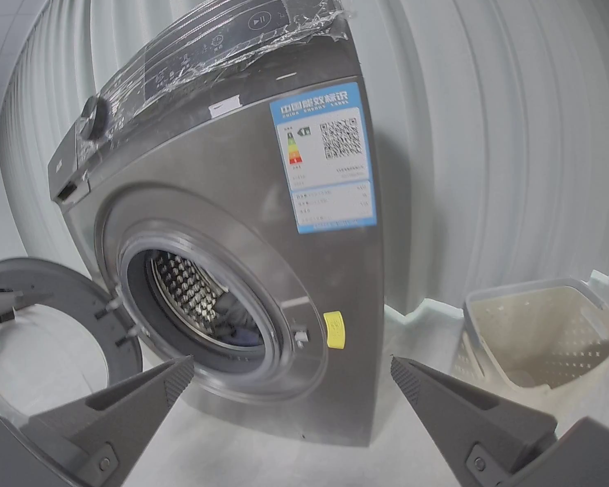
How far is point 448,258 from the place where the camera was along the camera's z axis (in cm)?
72.9

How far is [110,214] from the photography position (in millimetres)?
242

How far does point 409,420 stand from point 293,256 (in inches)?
24.69

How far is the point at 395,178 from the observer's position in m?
0.642

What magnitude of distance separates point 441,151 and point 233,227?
71.0 centimetres

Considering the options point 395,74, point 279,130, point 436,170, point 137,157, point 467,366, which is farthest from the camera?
point 436,170

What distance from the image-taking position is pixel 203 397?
45.3cm

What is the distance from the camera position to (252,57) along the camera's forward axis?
12.3 cm

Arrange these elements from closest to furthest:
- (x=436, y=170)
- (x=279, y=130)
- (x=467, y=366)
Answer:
(x=279, y=130) → (x=467, y=366) → (x=436, y=170)

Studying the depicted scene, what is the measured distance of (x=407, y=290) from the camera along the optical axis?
78.2 cm

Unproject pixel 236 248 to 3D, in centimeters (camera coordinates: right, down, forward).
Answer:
(-7.1, 0.5, 21.6)

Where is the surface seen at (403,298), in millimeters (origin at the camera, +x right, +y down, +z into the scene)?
(401, 217, 801)

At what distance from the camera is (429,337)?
2.300 ft

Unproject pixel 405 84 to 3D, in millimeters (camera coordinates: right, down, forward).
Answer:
(309, -474, 520)

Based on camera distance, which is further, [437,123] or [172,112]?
[437,123]

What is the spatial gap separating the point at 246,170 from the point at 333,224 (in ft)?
0.280

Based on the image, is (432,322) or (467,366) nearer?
(467,366)

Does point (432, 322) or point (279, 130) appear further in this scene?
point (432, 322)

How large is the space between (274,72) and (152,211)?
207 millimetres

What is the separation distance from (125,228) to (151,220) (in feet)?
0.230

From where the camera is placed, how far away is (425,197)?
655 millimetres

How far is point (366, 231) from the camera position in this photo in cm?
17.2
